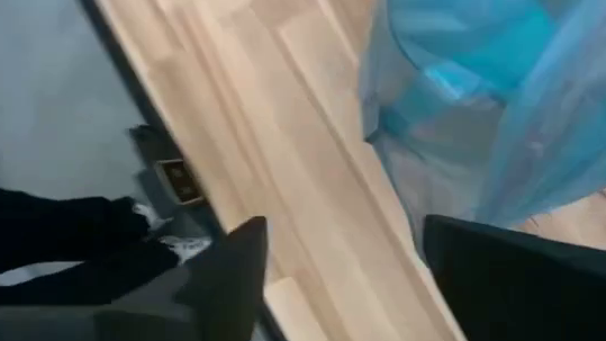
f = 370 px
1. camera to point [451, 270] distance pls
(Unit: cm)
8.7 centimetres
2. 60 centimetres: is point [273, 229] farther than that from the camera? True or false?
False
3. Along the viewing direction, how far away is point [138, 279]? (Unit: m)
0.897 metres
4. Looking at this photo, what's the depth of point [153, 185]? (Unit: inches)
12.3 inches
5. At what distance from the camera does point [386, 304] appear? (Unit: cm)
33.3 centimetres
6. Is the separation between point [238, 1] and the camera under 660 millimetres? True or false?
True
